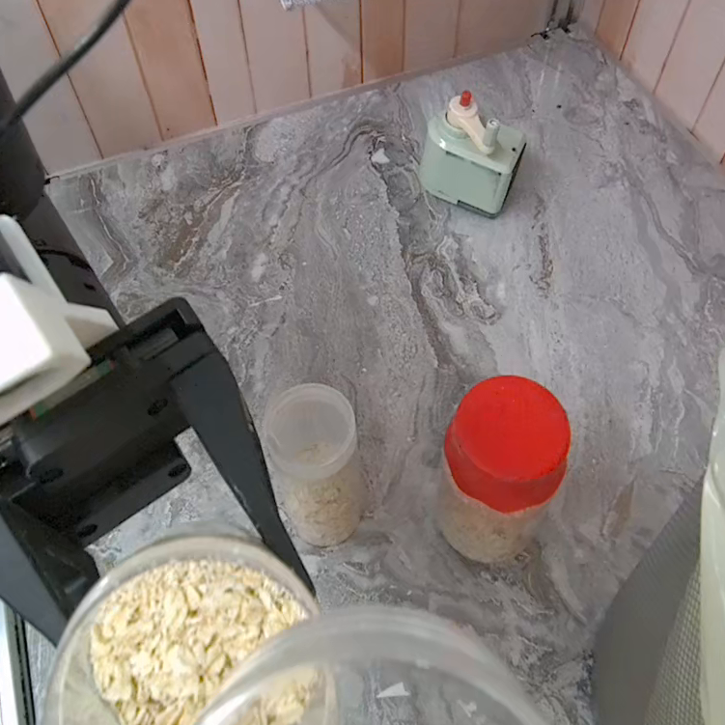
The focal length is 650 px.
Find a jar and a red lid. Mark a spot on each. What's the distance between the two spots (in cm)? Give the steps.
Jar: at (308, 426), depth: about 38.3 cm
Red lid: at (507, 434), depth: about 36.2 cm
Gap in the image plane: about 11.3 cm
Depth gap = 38.3 - 36.2 = 2.1 cm
Distance = sqrt(gap in the image plane^2 + depth gap^2) = sqrt(11.3^2 + 2.1^2) = 11.5 cm
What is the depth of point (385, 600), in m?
0.451
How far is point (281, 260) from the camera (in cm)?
60.1
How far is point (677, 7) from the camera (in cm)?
65.8
